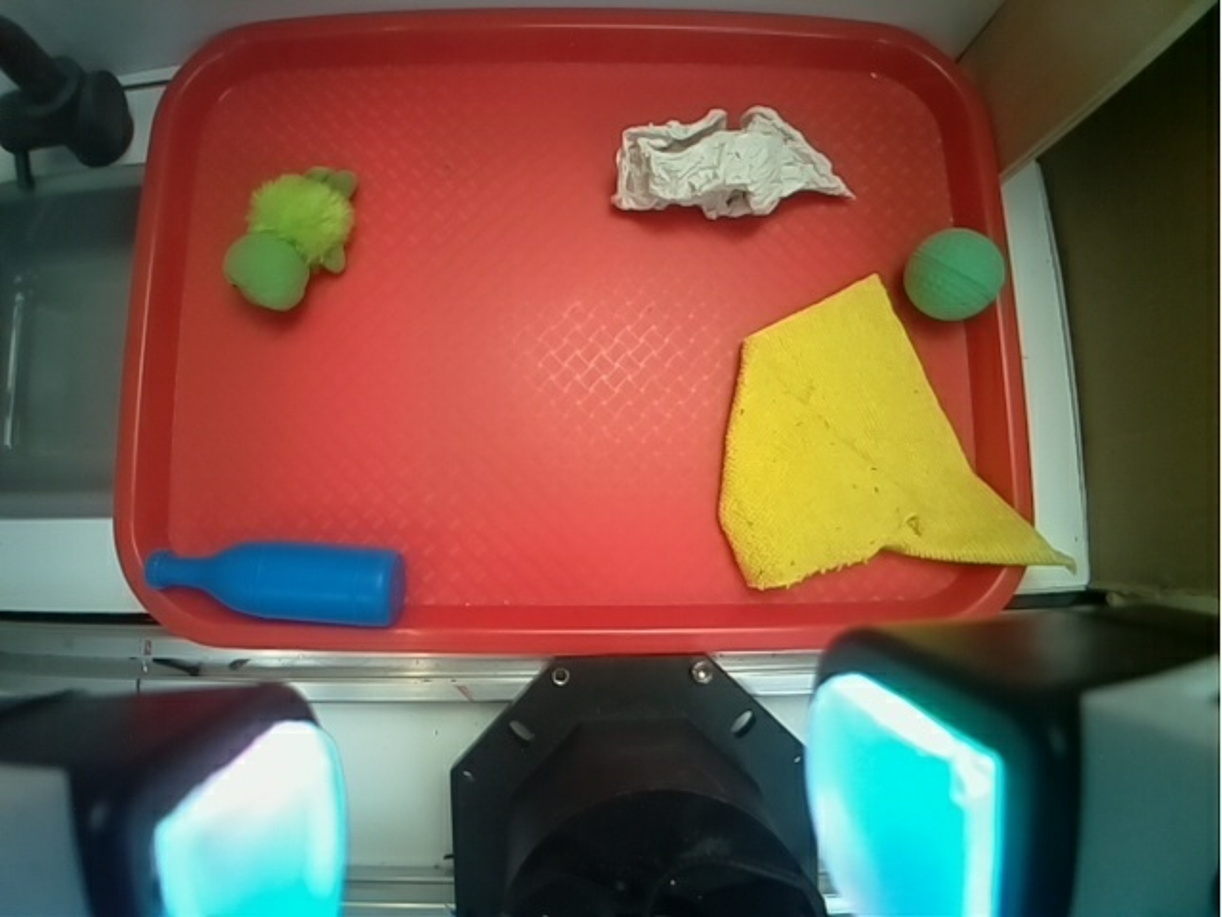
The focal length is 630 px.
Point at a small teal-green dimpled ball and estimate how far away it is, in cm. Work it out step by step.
Position in the image: (953, 276)
Edges: (904, 275), (1005, 275)
Apparent size = 1005 − 904 = 101 px
Actual size ≈ 4.4 cm
Depth = focal length × actual size ÷ apparent size = 630 × 4.4 ÷ 101 = 27.4 cm
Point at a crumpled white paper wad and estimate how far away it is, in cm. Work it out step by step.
Position in the image: (720, 163)
Edges: (617, 171), (823, 156)
Apparent size = √((823 − 617)² + (171 − 156)²) = 207 px
Actual size ≈ 10.2 cm
Depth = focal length × actual size ÷ apparent size = 630 × 10.2 ÷ 207 = 31.0 cm
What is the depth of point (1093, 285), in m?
0.295
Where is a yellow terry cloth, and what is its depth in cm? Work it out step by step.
Position in the image: (841, 449)
Edges: (740, 570), (951, 425)
Apparent size = √((951 − 740)² + (570 − 425)²) = 256 px
Actual size ≈ 12.3 cm
Depth = focal length × actual size ÷ apparent size = 630 × 12.3 ÷ 256 = 30.3 cm
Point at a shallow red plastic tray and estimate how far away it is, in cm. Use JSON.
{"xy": [535, 478], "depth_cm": 29.3}
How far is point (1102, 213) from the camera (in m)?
0.286
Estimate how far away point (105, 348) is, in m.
0.294
